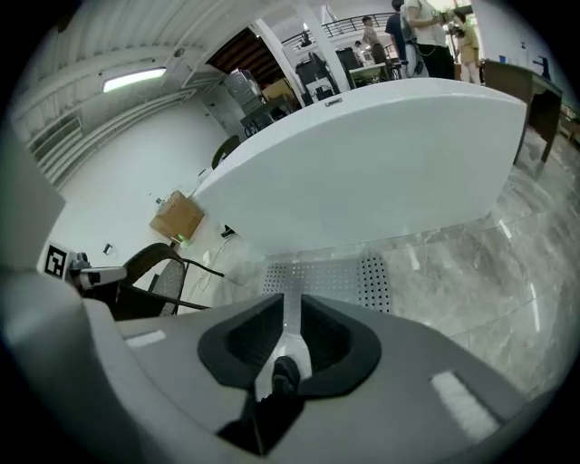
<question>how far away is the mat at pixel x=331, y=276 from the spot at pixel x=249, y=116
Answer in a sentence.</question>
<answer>Between the spot at pixel x=249, y=116 and the mat at pixel x=331, y=276, the distance is 303.9 cm.</answer>
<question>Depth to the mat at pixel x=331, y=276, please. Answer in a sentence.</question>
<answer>The camera depth at the mat at pixel x=331, y=276 is 61.3 cm.</answer>
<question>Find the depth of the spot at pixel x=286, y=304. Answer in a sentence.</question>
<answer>From where the picture was taken, the spot at pixel x=286, y=304 is about 62.4 cm away.</answer>
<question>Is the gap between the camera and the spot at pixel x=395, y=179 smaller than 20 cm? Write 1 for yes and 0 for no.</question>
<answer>0</answer>
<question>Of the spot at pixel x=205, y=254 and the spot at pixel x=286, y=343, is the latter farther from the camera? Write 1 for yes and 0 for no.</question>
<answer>0</answer>
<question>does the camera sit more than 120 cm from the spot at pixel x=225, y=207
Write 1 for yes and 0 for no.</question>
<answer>0</answer>
